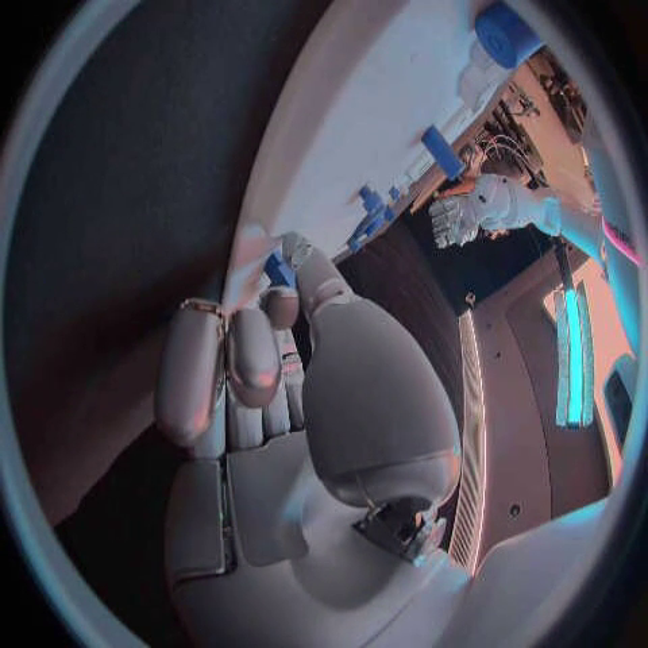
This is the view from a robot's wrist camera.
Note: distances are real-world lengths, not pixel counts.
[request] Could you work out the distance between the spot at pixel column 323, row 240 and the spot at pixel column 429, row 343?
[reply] 160.2cm.
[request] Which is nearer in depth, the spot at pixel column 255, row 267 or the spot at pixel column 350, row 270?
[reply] The spot at pixel column 255, row 267.
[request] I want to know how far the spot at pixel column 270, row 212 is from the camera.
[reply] 6.9cm.
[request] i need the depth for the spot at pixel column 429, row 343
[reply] 143.2cm.
